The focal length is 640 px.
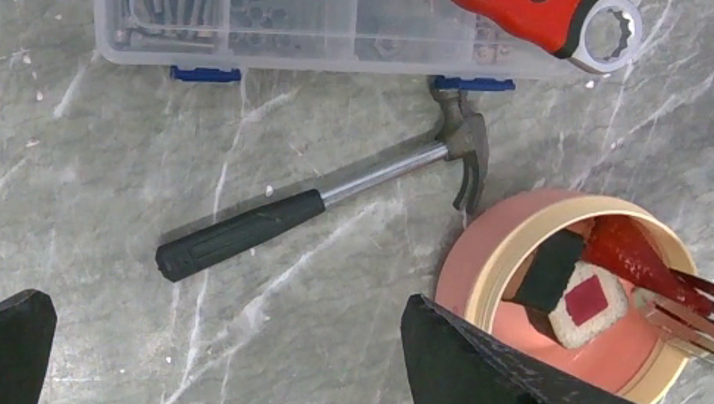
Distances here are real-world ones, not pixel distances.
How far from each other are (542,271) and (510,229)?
25 mm

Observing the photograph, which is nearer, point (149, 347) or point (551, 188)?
point (149, 347)

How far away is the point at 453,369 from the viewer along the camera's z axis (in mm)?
116

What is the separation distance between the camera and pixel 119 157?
0.899 feet

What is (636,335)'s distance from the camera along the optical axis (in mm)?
346

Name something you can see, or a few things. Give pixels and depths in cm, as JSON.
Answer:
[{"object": "black-and-white roll", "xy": [589, 303], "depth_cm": 33.4}, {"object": "lunch box", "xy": [463, 293], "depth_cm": 30.6}, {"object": "hammer", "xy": [321, 202], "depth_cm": 29.7}]

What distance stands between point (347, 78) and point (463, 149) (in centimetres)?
6.5

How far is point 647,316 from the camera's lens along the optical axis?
33.9 centimetres

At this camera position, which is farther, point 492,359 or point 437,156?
point 437,156

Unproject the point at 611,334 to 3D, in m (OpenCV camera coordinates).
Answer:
(0.129, 0.069, 0.350)

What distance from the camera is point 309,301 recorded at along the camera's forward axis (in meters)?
0.32

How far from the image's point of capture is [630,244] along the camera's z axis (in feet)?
1.04

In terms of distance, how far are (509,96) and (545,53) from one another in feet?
0.17

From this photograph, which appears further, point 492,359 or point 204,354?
point 204,354

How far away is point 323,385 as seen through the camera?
0.33 m

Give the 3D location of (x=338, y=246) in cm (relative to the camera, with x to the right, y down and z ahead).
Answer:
(-1.0, 2.2, 31.6)

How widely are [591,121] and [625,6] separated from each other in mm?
82

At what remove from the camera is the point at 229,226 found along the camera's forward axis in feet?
0.94
